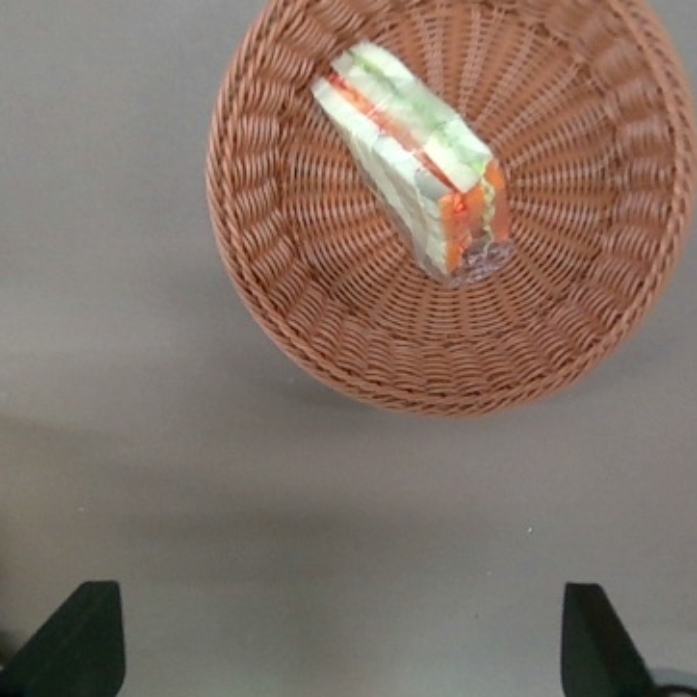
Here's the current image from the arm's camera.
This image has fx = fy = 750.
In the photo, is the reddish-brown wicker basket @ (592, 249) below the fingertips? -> No.
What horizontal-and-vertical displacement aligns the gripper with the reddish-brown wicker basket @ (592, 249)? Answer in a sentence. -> The offset is 14.0 cm to the right and 6.6 cm up.
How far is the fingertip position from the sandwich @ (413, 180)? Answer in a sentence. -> That's about 25.9 cm.
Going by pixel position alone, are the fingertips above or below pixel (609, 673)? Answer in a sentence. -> The fingertips appear above pixel (609, 673) in the photo.
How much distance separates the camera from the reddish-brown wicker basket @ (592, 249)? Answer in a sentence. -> The reddish-brown wicker basket @ (592, 249) sits about 49.8 cm away.
